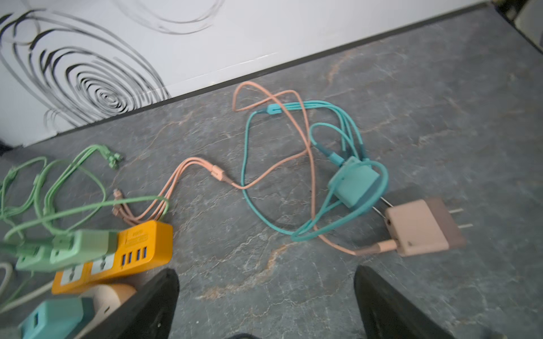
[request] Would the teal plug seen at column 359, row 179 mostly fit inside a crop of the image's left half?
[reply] no
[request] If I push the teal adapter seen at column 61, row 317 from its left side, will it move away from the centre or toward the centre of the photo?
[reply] toward the centre
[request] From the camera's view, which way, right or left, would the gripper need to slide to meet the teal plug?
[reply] right
